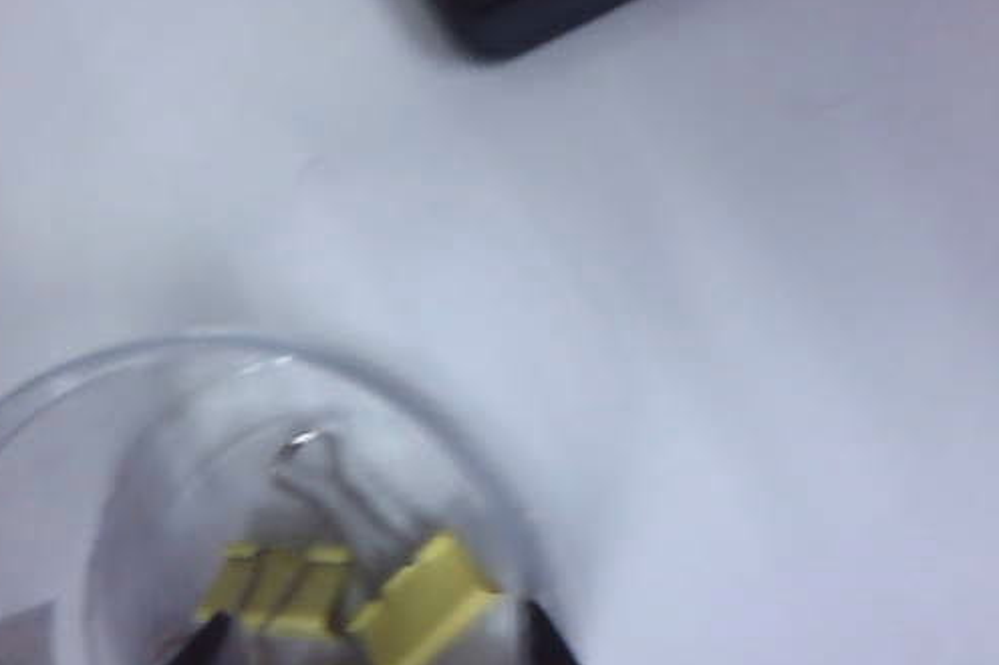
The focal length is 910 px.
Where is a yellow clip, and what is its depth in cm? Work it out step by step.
Position in the image: (434, 599)
Edge pixels: (371, 661), (472, 560)
Size in pixels = √((472 - 371)² + (661 - 560)²) = 143 px
True size ≈ 2.4 cm
Distance = focal length × true size / size in pixels = 910 × 2.4 / 143 = 15.3 cm
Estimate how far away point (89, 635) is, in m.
0.183
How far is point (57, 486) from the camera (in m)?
0.189
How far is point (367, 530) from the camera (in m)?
0.181
